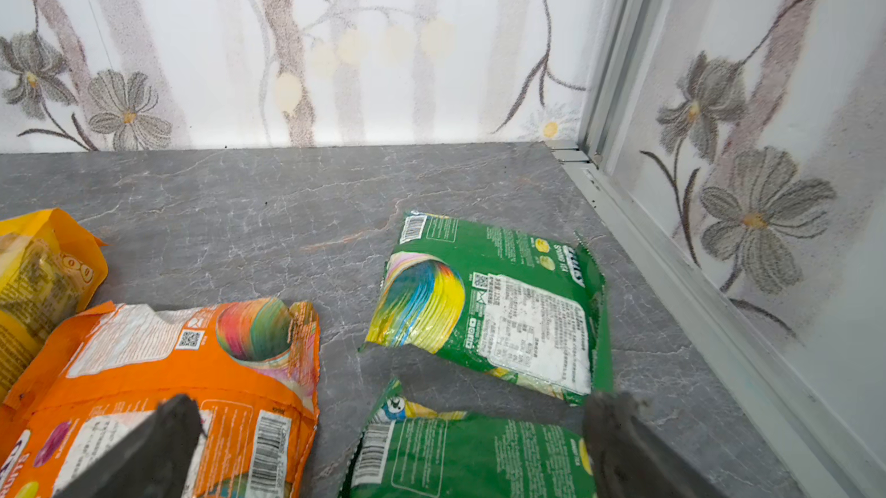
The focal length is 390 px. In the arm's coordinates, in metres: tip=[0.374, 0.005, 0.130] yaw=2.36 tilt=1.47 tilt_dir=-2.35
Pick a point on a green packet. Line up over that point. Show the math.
Green packet: pixel (471, 484)
Going straight down, the gripper lands: below the picture
Gap right in the picture ≈ 0.034 m
Gap up in the picture ≈ 0.024 m
Picture right, in the arm's axes = (cos(yaw), sin(yaw)) = (cos(2.36), sin(2.36)) = (-0.710, 0.704)
Picture up, in the arm's axes = (-sin(yaw), cos(yaw)) = (-0.704, -0.710)
Move = gap right × picture right + gap up × picture up = 0.034 × (-0.710, 0.704) + 0.024 × (-0.704, -0.710) = (-0.041, 0.007) m
Goal = tip + move = (0.374, 0.005) + (-0.041, 0.007) = (0.333, 0.012) m
Distance to move = √((-0.041)² + 0.007²) = 0.042 m
Lined up to begin with (within 0.02 m)? 0.042 ≥ 0.02, so no
